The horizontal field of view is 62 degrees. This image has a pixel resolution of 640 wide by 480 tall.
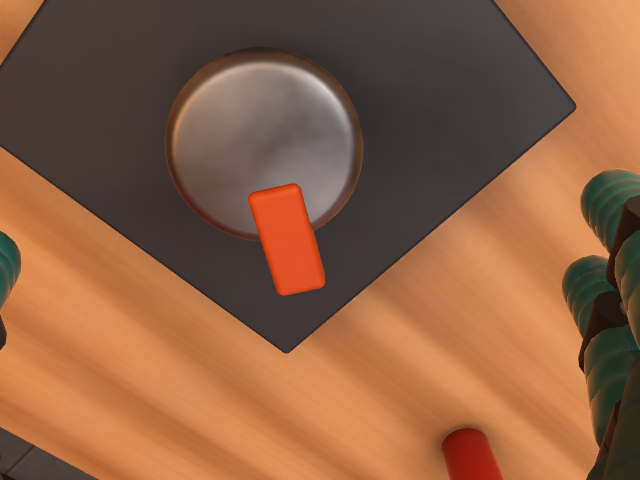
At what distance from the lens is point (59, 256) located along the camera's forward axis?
0.231 metres

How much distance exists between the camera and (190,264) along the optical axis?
0.636ft

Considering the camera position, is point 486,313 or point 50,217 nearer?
point 50,217

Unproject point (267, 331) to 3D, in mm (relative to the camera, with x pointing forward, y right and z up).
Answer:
(209, -21, -36)

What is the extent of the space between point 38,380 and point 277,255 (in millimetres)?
188

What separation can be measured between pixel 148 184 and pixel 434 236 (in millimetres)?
121

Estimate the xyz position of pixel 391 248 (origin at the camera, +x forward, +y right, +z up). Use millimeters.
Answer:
(193, 26, -3)

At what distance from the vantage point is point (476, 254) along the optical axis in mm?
235

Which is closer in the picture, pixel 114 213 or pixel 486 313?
pixel 114 213

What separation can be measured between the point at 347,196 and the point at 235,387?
164 millimetres

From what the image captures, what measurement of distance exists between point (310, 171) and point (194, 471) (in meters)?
0.229

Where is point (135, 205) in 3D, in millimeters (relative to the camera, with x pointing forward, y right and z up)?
(183, -64, 12)

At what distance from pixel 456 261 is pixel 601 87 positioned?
89 mm

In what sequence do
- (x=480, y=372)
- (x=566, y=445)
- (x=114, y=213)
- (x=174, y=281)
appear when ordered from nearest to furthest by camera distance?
(x=114, y=213) → (x=174, y=281) → (x=480, y=372) → (x=566, y=445)

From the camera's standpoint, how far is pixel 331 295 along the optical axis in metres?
0.202

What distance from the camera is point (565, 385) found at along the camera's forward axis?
272 mm

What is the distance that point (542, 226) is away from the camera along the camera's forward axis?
229mm

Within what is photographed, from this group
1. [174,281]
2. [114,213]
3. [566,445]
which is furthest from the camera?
[566,445]

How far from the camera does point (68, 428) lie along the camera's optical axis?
27.8 cm

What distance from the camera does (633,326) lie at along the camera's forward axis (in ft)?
0.274

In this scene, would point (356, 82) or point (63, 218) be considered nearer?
point (356, 82)

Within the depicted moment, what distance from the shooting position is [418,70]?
16.4 cm

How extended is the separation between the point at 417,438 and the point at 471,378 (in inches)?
1.90
